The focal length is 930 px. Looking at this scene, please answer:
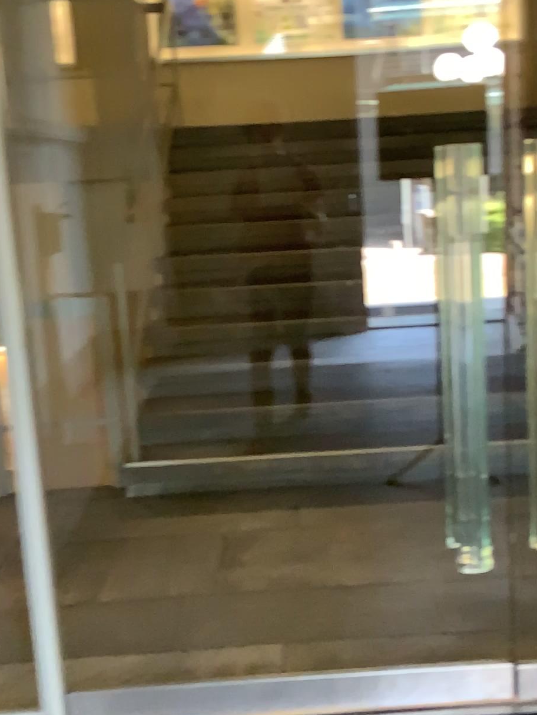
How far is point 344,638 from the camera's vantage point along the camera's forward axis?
117 inches

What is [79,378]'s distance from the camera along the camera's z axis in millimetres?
4497

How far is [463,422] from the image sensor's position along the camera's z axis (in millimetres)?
2490

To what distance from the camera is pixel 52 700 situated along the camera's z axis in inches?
103

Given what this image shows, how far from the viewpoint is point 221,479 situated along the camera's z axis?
14.3ft

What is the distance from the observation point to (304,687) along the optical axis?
2.62 m

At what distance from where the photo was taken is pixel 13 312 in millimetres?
2383

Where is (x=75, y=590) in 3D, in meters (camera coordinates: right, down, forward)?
(-0.70, 0.84, 3.45)

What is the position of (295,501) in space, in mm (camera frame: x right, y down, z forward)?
(125, 651, 4227)

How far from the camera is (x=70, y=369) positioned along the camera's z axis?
4477mm

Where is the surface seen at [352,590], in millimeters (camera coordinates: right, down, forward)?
(304, 828, 3341)

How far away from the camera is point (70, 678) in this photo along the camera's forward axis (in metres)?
2.75
